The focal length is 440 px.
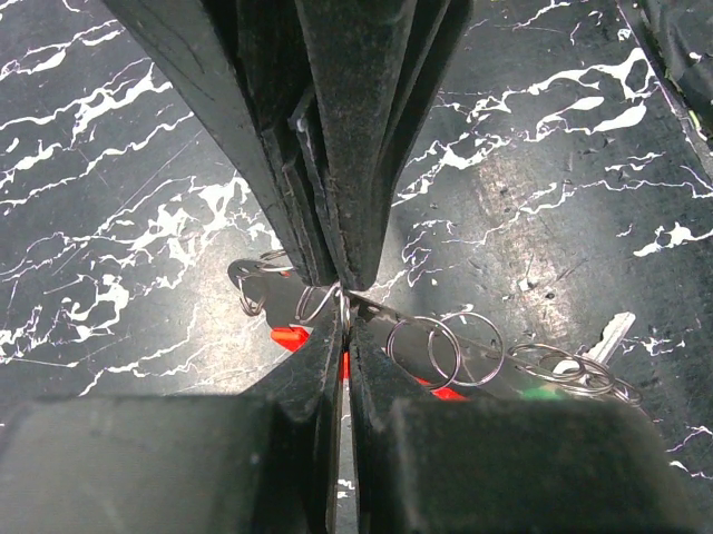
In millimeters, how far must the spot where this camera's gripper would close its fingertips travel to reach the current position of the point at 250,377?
103

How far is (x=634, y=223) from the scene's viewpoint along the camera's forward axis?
0.21 meters

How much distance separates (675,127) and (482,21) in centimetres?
11.3

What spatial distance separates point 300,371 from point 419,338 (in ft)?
0.42

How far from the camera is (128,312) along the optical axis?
25.2 centimetres

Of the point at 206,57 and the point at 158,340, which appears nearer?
the point at 206,57

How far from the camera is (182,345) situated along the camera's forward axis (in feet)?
0.79

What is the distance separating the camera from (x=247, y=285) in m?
0.24

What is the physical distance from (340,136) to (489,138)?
17.6 centimetres

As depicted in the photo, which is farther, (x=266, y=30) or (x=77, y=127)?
(x=77, y=127)

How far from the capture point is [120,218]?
26.5cm

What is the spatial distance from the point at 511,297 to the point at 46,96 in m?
0.33

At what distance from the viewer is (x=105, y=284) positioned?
259mm

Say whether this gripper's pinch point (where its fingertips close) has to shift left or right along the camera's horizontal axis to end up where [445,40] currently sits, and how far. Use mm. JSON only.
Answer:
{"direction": "right", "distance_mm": 22}

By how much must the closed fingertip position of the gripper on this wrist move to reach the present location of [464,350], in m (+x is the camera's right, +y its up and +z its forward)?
(0.057, -0.020, 0.059)

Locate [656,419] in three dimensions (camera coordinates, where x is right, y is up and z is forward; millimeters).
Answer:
(136, -66, 190)

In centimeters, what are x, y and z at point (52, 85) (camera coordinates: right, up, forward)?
(-20.3, 12.7, 29.7)

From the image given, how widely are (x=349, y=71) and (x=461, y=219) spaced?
0.552 ft

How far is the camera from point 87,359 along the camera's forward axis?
0.25 m

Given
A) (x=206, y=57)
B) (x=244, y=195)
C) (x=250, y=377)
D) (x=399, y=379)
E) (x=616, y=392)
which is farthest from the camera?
(x=244, y=195)

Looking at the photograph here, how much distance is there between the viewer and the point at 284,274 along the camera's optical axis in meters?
0.23

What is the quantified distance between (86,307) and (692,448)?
31.8 centimetres

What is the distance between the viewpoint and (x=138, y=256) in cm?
25.8

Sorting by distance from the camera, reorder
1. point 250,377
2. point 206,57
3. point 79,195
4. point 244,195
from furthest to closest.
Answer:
point 79,195 > point 244,195 > point 250,377 > point 206,57

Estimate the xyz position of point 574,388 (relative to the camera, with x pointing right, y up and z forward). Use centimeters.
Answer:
(10.2, -5.4, 19.6)

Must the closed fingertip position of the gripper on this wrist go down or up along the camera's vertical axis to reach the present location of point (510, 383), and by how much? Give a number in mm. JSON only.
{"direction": "down", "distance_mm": 33}

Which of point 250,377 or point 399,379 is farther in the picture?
point 250,377
